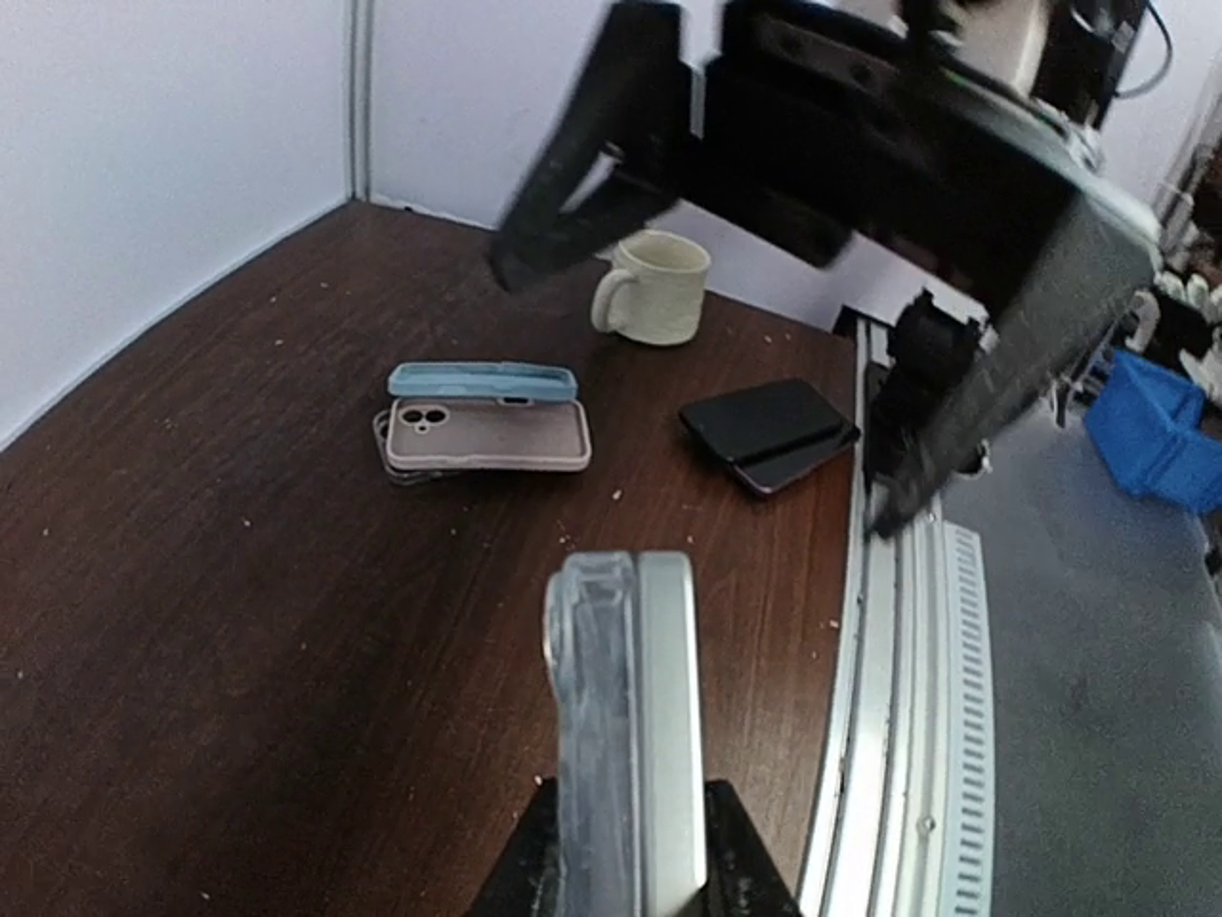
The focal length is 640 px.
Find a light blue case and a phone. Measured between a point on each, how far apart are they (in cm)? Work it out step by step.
Light blue case: pixel (413, 381), depth ≈ 47.8 cm
Phone: pixel (440, 434), depth ≈ 47.1 cm
Gap in the image plane ≈ 4.9 cm
Depth gap = 47.8 − 47.1 = 0.7 cm
Straight-line distance = √(gap in the image plane² + depth gap²) = √(4.9² + 0.7²) = 4.9 cm
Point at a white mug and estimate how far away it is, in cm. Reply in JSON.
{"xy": [652, 295], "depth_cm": 59.1}
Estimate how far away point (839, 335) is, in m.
0.726
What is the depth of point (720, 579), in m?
0.441
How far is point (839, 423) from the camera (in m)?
0.559
